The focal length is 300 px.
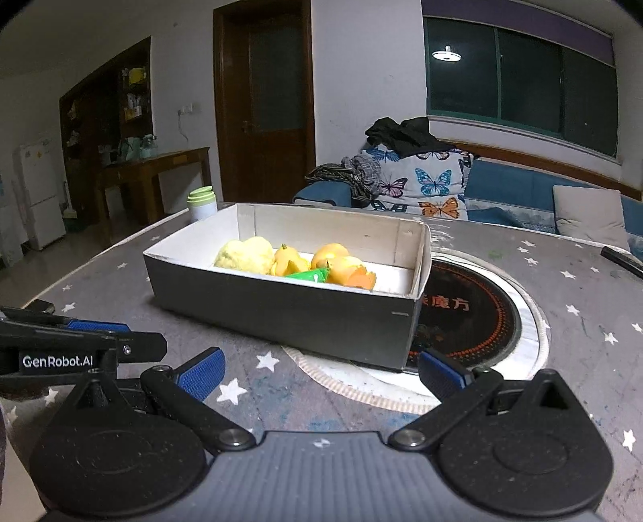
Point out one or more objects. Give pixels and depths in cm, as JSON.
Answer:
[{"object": "round hob", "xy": [482, 317], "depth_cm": 29.4}]

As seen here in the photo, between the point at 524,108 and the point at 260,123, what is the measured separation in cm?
234.9

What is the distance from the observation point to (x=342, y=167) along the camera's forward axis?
1.592 meters

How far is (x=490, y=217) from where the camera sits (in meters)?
1.579

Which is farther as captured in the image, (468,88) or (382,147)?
(468,88)

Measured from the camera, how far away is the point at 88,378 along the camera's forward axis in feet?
0.228

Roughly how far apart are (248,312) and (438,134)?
2.370 m

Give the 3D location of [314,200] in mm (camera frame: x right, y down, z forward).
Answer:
(-26, -350, 1327)

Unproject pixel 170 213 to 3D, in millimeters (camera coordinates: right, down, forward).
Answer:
(-1577, -681, 2817)

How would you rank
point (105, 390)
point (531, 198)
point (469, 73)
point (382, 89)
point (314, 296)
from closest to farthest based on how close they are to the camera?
point (105, 390) → point (314, 296) → point (531, 198) → point (382, 89) → point (469, 73)

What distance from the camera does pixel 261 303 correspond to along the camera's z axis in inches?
9.72

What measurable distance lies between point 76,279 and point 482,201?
197.3 cm

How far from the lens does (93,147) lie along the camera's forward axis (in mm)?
2887

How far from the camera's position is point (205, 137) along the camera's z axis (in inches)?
88.56

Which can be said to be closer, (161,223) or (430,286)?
(430,286)

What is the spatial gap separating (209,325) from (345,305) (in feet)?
0.509

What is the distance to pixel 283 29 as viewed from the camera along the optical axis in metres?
1.821

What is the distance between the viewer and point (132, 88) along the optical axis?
7.466 ft
